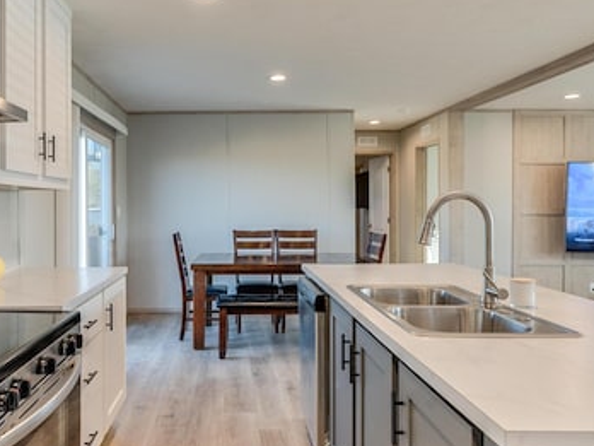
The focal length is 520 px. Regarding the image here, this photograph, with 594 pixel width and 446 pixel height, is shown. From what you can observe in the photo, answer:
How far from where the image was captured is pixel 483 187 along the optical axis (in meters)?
6.17

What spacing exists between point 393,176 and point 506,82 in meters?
3.25

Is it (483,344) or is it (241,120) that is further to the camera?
(241,120)

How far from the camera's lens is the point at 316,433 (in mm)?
2480

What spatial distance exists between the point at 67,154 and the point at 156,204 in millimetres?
3294

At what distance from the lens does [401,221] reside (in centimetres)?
772

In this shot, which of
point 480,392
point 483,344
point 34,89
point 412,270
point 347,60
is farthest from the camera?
point 347,60

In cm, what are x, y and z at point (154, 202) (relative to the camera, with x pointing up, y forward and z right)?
(24, 580, -164)

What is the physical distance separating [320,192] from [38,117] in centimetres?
415

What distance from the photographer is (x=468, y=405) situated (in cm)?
101

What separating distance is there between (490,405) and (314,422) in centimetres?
165

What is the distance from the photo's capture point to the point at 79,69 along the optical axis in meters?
3.81

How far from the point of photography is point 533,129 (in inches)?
245

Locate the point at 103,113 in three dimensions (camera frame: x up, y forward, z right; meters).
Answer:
(0.97, 4.40, -1.72)

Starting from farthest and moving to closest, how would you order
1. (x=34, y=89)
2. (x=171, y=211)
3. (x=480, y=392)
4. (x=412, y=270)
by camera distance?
(x=171, y=211)
(x=412, y=270)
(x=34, y=89)
(x=480, y=392)

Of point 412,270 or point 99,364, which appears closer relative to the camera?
point 99,364

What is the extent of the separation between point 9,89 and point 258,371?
2.72 m

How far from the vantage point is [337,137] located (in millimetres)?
6076

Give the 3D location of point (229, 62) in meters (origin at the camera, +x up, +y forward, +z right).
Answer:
(1.21, 3.86, -0.52)

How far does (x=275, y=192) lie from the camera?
600 cm

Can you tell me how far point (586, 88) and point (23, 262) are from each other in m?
4.87

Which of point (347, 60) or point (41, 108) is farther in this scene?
point (347, 60)

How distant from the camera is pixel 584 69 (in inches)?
168
